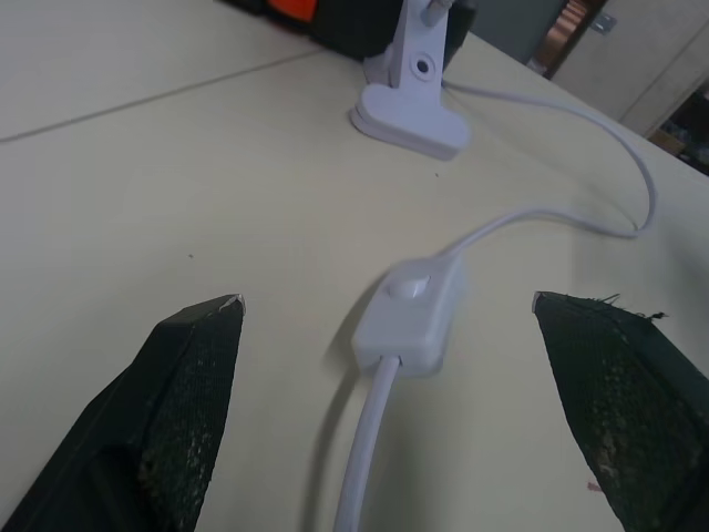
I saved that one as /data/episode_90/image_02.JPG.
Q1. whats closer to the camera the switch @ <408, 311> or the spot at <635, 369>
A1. spot at <635, 369>

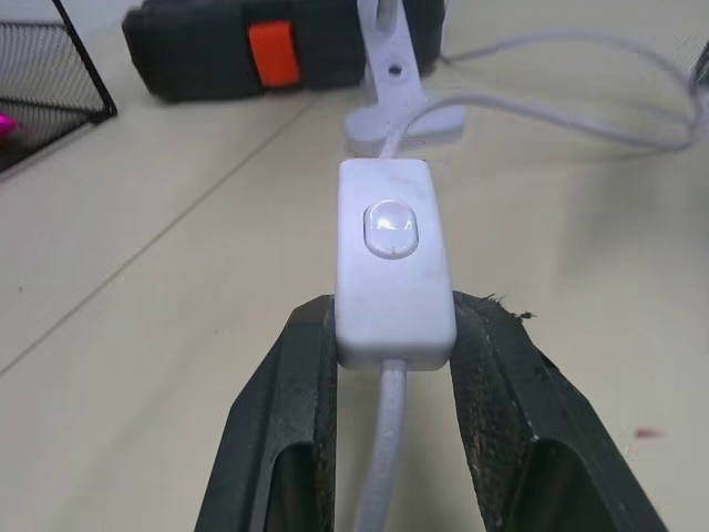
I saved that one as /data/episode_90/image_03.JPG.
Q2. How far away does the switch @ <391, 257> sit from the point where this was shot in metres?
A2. 0.090

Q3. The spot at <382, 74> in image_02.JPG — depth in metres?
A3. 0.276

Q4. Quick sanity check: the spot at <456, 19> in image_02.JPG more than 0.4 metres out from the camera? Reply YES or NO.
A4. NO

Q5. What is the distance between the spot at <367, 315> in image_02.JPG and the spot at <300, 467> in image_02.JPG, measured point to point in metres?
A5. 0.047

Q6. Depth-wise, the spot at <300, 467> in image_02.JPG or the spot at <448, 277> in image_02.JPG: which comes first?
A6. spot at <300, 467> in image_02.JPG

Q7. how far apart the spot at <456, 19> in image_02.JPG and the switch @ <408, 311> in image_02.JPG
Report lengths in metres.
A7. 0.240

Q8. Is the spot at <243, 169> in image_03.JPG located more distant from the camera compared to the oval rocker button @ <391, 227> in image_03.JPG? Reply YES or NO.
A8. YES

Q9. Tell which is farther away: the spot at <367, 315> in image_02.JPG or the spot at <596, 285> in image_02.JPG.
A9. spot at <596, 285> in image_02.JPG

